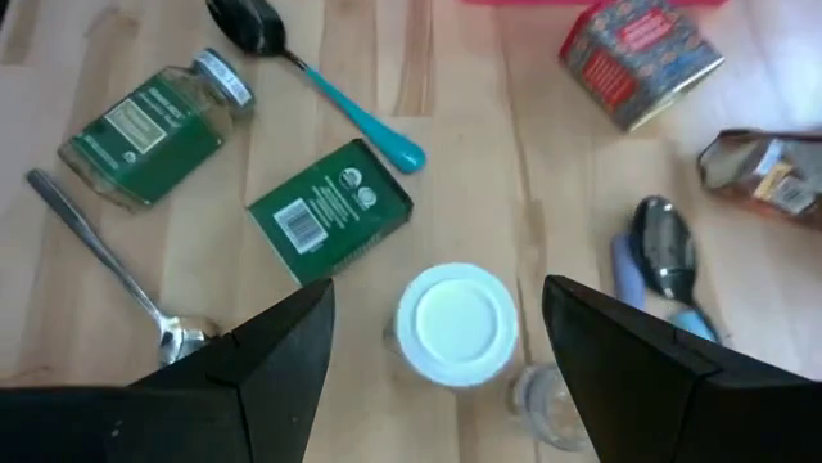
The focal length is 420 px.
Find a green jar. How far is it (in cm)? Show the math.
Location: (162, 122)
Edges: (90, 187), (236, 76)
Apparent size = sqrt((236 - 90)**2 + (187 - 76)**2) = 183 px
Physical size ~ 10.3 cm
Depth = focal length * physical size / apparent size = 420 * 10.3 / 183 = 23.6 cm
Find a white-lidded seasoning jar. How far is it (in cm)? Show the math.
Location: (457, 320)
Edges: (392, 325), (518, 325)
Apparent size = 518 - 392 = 126 px
Physical size ~ 4.6 cm
Depth = focal length * physical size / apparent size = 420 * 4.6 / 126 = 15.3 cm
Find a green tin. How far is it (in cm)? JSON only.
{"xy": [332, 210], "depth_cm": 24.3}
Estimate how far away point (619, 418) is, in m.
0.082
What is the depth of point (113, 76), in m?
0.295
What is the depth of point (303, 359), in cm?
8.4
